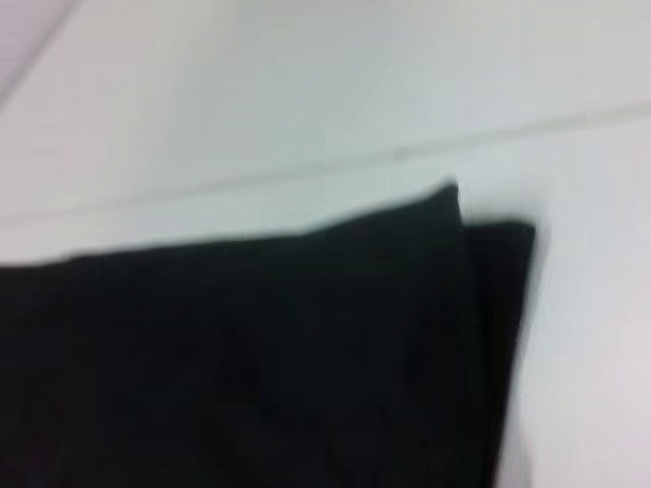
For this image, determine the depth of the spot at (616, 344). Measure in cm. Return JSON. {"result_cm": 26.8}
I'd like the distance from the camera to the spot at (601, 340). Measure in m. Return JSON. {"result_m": 0.273}
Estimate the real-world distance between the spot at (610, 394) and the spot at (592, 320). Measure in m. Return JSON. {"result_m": 0.037}
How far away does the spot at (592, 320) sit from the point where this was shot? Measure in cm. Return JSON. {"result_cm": 28.0}
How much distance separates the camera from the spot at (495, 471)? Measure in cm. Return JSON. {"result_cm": 25.8}
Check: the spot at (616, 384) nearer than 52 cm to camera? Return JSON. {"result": true}
